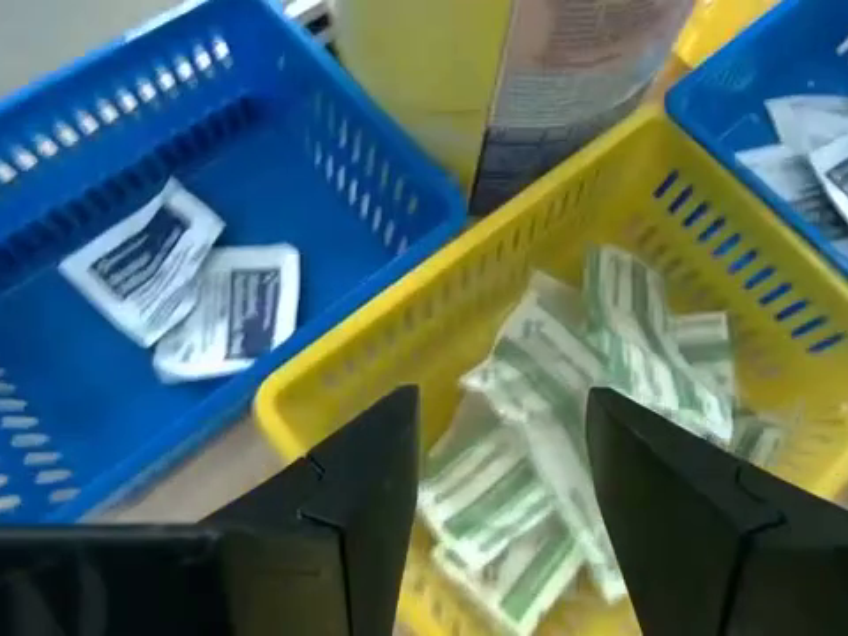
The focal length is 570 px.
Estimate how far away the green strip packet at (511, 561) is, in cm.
15.7
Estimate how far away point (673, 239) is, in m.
0.20
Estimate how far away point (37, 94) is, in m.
0.16
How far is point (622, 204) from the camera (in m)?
0.21
